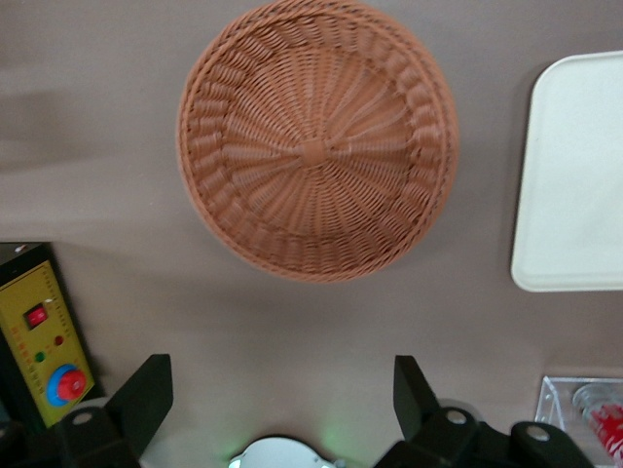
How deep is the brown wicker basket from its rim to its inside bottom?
roughly 4.5 centimetres
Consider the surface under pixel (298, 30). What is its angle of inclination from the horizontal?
roughly 64 degrees
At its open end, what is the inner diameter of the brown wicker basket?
roughly 27.3 centimetres
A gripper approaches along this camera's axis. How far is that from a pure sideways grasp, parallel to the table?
roughly 67 degrees
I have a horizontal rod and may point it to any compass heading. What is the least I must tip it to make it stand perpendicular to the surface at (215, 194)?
roughly 31 degrees
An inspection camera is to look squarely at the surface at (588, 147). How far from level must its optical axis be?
roughly 89 degrees
